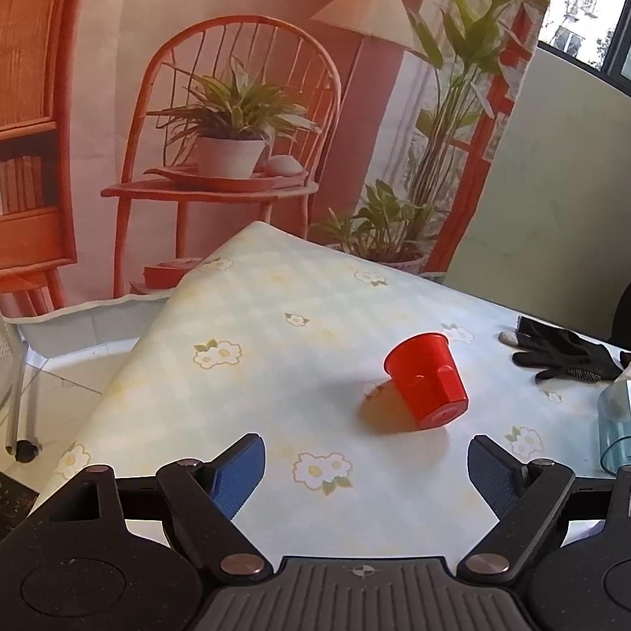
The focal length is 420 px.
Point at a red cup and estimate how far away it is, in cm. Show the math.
Position in the image: (420, 365)
Edges: (407, 339), (454, 418)
Span in pixels = sqrt((454 - 407)^2 + (418 - 339)^2) = 92 px
Actual span ≈ 8.2 cm
Depth = focal length * actual span / span in pixels = 420 * 8.2 / 92 = 37.4 cm
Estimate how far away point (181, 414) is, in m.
0.306
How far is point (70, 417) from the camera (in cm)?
77.3
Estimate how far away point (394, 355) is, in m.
0.370
